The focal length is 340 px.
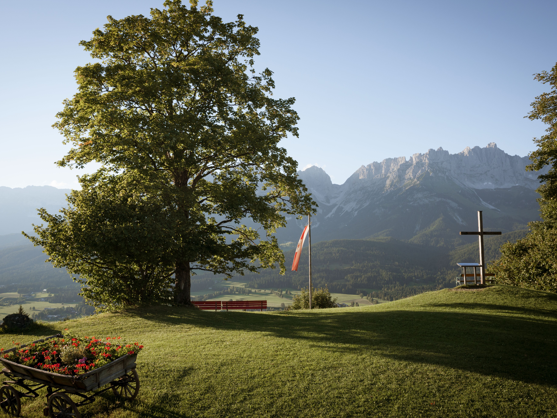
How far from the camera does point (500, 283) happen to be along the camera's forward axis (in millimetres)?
28245

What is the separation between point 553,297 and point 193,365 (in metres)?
21.9

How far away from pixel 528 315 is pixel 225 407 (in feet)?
53.0

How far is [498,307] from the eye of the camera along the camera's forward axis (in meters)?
18.3

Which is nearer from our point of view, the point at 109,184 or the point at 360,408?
the point at 360,408

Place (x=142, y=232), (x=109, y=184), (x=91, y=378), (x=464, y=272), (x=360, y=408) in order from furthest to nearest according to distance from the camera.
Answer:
(x=464, y=272) > (x=109, y=184) > (x=142, y=232) > (x=360, y=408) > (x=91, y=378)

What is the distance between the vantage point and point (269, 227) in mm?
22382

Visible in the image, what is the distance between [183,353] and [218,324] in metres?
5.69

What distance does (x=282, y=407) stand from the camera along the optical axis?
7248 millimetres

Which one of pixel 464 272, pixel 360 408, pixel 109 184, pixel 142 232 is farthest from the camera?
pixel 464 272

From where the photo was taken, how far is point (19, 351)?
6990mm

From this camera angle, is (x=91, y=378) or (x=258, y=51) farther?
(x=258, y=51)

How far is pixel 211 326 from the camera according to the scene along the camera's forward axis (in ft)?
51.9

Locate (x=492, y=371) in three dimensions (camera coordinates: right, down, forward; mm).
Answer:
(5829, 4420, 9193)

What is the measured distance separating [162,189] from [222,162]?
489 cm

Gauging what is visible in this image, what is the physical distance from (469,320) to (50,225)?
70.6 feet

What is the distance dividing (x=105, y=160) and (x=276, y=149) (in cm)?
1003

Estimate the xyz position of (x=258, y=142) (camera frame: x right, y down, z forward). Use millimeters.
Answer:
(-1209, -3982, 19971)

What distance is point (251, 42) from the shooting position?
868 inches

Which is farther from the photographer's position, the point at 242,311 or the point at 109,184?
the point at 242,311

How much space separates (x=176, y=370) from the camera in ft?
30.1

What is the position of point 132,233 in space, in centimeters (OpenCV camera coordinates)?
(-726, 123, 1656)

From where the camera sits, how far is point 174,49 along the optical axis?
21203mm
